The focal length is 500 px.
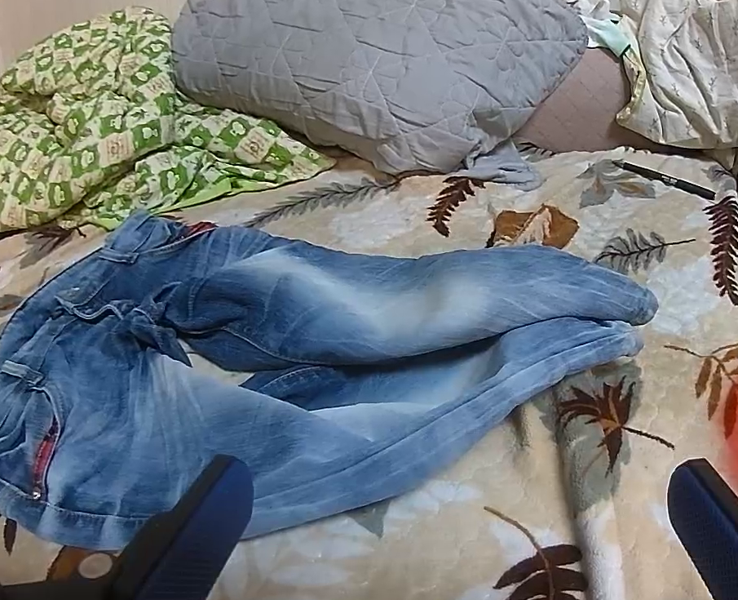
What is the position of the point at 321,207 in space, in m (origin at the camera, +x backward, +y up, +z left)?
(-0.599, 0.110, 0.059)

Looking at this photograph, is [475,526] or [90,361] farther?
[90,361]

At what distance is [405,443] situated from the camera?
0.264 metres

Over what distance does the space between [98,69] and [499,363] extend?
76.0 cm

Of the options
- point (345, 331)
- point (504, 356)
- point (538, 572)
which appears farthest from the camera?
point (345, 331)

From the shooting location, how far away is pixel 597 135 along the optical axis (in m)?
0.697

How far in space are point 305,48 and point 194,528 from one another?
2.123 feet

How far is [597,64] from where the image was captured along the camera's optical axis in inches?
25.94

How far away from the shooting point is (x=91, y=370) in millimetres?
381

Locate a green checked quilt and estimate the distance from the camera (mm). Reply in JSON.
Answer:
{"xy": [106, 136], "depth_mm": 592}

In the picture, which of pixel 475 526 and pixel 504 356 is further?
pixel 504 356

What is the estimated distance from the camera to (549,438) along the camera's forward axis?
299mm

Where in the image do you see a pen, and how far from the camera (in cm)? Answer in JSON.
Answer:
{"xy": [666, 180], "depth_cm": 60.1}

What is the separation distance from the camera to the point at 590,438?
0.275m

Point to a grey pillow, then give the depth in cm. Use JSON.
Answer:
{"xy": [367, 38], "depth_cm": 59.8}

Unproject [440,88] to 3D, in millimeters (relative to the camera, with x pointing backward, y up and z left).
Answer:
(-577, 261, -81)

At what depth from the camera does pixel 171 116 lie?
648 millimetres

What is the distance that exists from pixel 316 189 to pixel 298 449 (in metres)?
0.432

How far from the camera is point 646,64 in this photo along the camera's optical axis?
628mm

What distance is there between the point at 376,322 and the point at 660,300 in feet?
0.897
